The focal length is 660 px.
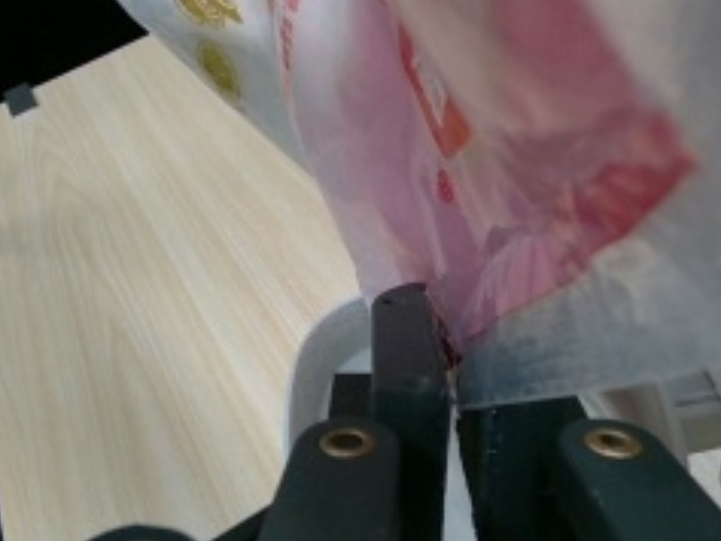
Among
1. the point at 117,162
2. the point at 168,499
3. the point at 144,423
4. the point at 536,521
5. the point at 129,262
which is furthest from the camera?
the point at 117,162

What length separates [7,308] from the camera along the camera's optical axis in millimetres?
351

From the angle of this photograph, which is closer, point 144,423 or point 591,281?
point 591,281

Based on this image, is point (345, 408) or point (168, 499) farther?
point (168, 499)

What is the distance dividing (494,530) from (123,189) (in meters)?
0.37

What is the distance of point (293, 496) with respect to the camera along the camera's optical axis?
64 millimetres

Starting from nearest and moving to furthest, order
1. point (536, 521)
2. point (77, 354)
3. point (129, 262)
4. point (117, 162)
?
1. point (536, 521)
2. point (77, 354)
3. point (129, 262)
4. point (117, 162)

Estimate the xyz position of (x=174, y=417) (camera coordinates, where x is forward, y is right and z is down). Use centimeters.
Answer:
(27.4, -7.7, 6.1)

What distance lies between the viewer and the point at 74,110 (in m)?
0.49

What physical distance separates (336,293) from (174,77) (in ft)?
0.89

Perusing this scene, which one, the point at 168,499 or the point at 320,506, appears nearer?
the point at 320,506

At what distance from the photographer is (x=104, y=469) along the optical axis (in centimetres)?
26.5

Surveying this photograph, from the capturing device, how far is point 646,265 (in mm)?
82

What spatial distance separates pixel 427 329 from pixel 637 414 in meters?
0.04

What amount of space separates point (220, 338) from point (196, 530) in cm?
8.9

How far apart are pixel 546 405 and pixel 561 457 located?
12 mm

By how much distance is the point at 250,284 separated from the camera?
31.9 centimetres

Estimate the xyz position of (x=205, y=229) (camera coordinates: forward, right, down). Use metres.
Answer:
(0.357, -0.082, -0.022)

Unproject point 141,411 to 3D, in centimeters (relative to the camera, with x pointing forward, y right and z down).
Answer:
(28.1, -9.3, 6.0)

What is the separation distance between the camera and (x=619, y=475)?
0.07 m

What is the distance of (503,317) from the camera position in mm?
91

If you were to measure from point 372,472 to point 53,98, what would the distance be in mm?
525

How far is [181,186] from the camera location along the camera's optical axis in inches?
15.33
